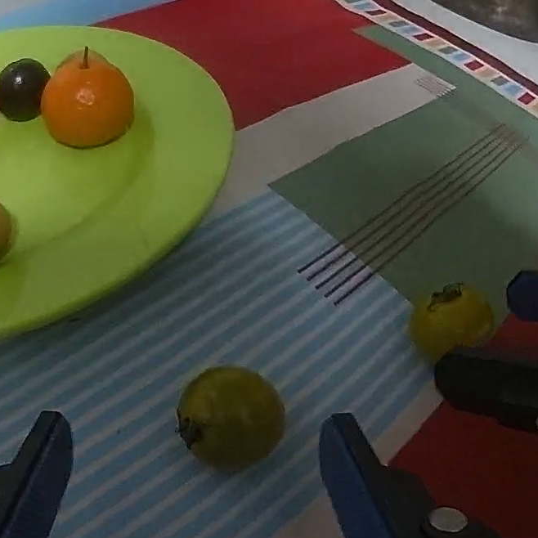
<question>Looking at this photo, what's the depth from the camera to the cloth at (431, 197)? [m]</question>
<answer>~0.211 metres</answer>
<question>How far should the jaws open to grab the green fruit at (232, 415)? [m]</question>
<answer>~0.027 metres</answer>
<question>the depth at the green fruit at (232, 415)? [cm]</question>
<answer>~12.2 centimetres</answer>
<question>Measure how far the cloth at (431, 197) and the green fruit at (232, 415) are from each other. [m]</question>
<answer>~0.154 metres</answer>
